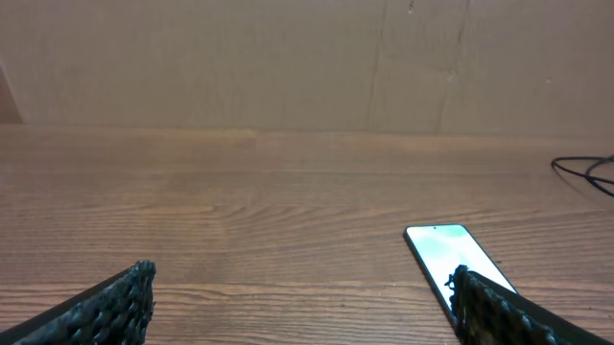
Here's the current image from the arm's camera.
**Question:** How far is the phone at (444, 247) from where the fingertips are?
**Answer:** 28.9 cm

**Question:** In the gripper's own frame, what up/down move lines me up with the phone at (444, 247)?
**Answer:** down 14.9 cm

